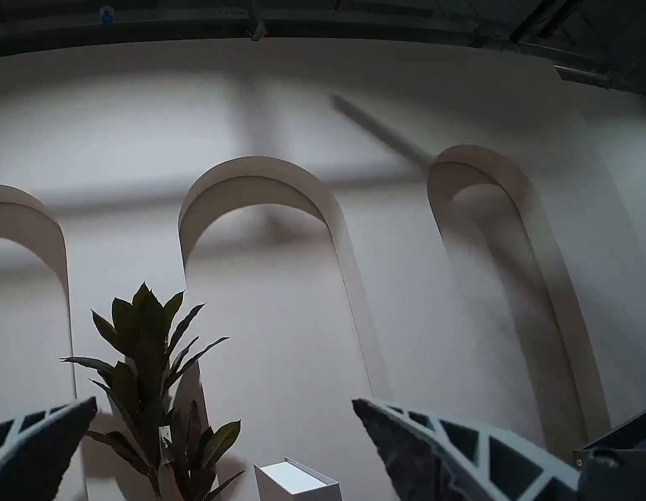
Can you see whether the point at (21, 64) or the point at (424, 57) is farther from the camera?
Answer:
The point at (424, 57)
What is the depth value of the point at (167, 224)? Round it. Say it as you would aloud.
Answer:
One hundred seventy-one centimetres
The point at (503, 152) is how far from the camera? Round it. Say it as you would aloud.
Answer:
Two hundred fifty-four centimetres
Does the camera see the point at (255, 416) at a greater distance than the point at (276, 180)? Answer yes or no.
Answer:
No
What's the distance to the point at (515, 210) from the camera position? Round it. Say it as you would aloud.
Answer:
Two hundred sixty-seven centimetres
